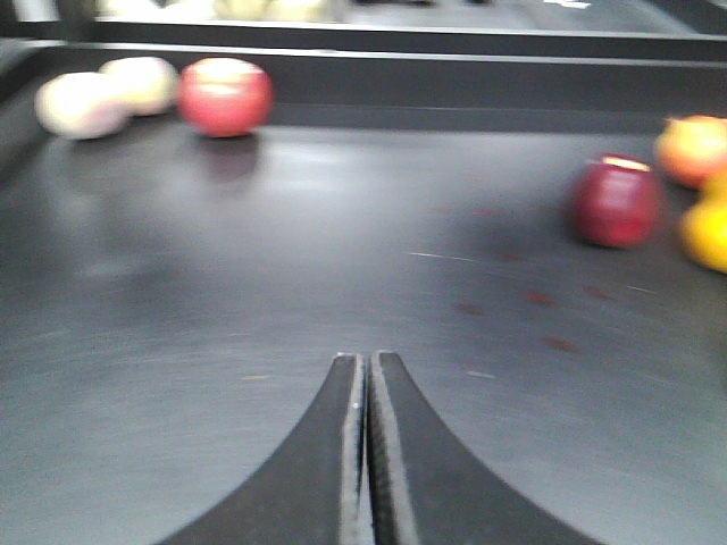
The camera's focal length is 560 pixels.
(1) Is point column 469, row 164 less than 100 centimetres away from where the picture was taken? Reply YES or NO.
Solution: YES
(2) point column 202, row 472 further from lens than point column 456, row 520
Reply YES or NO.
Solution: YES
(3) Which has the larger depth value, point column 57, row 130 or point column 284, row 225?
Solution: point column 57, row 130
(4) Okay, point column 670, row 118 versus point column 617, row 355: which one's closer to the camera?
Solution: point column 617, row 355
